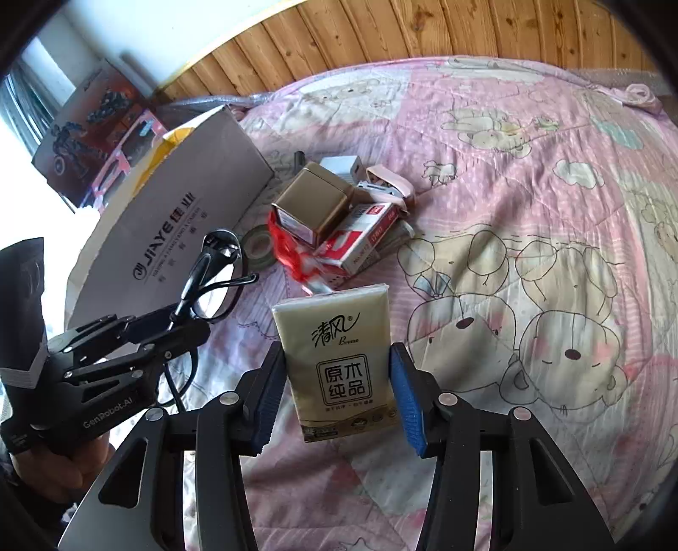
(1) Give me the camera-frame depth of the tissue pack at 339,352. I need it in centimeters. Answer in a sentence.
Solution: The tissue pack at 339,352 sits about 10.8cm away.
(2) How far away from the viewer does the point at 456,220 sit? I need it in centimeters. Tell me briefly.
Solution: 19.1cm or so.
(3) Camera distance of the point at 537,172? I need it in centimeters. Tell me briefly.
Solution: Somewhere near 17.8cm.
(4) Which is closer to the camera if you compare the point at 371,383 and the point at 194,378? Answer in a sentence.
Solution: The point at 371,383 is closer.
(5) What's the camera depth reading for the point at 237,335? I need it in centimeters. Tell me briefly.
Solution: Maybe 21.9cm.
